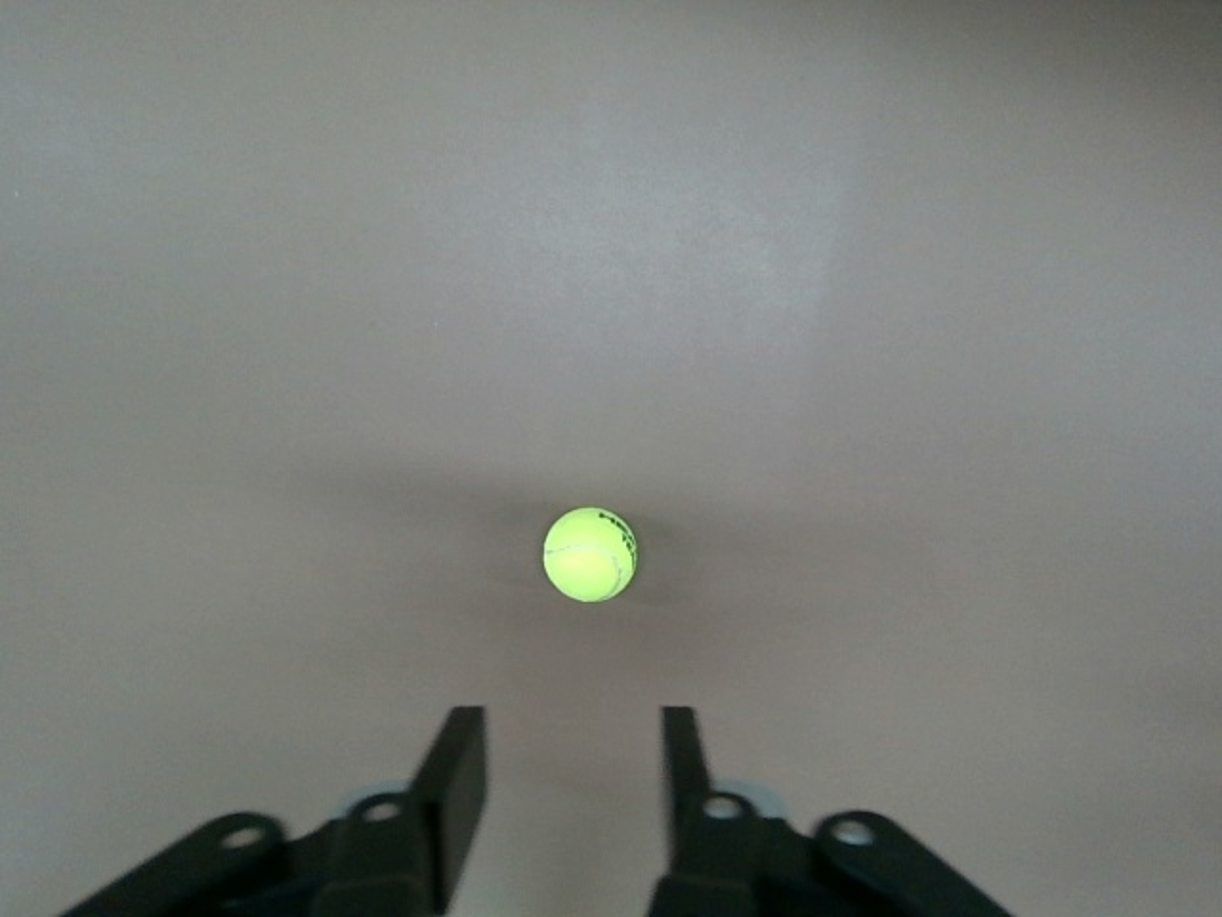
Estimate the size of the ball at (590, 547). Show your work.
True size ≈ 6.6 cm
Edge pixels: (590, 507), (590, 602)
Size in pixels = 602 − 507 = 95 px
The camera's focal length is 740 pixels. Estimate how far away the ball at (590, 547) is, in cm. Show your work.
Distance = focal length × true size ÷ size in pixels = 740 × 6.6 ÷ 95 = 51.4 cm
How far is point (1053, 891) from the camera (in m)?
0.602
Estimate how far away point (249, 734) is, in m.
0.585
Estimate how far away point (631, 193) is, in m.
0.506
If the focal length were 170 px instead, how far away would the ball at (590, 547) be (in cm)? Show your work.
Distance = focal length × true size ÷ size in pixels = 170 × 6.6 ÷ 95 = 11.8 cm
